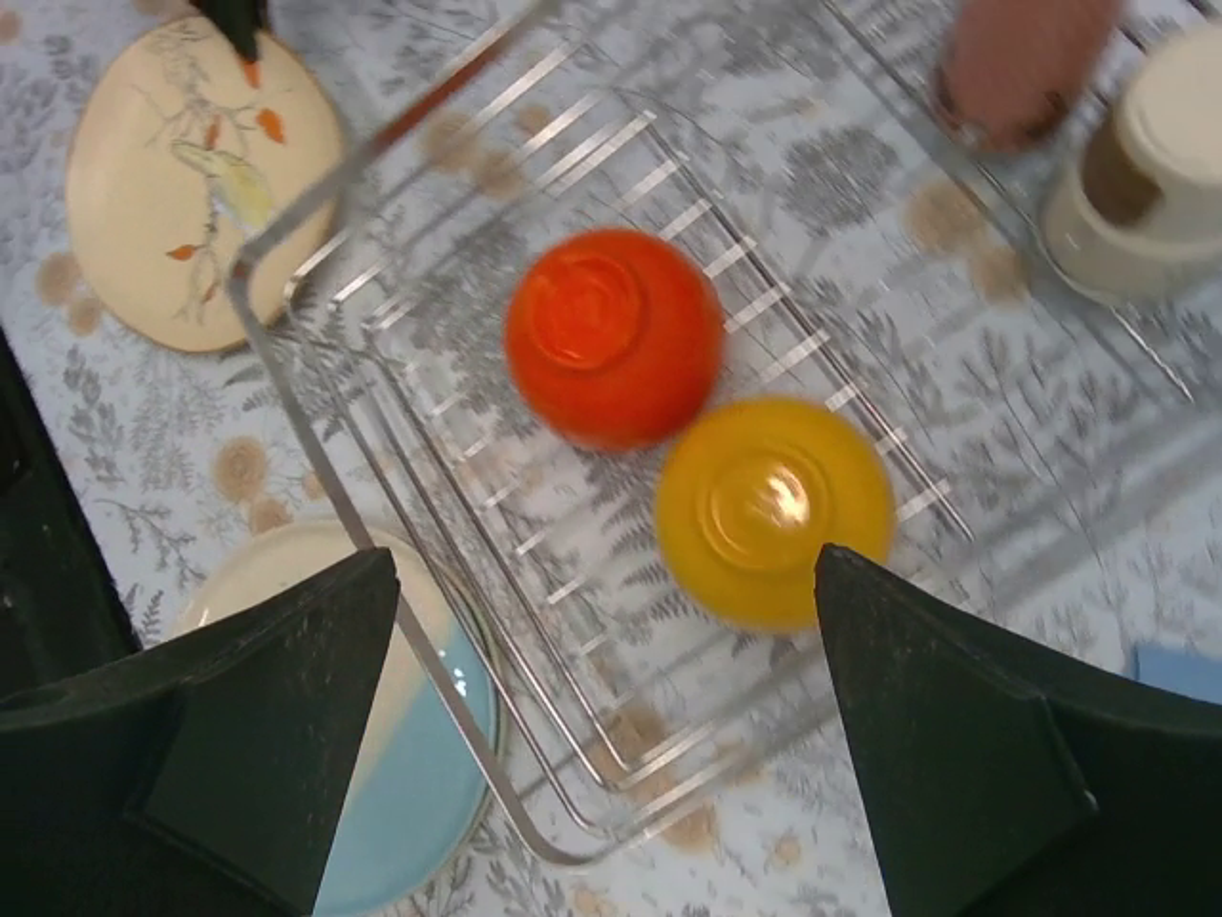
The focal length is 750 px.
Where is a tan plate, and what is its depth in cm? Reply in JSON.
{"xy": [197, 142], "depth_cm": 47.0}
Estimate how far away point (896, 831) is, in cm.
10.7
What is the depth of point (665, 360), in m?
0.328
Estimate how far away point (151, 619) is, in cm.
46.4
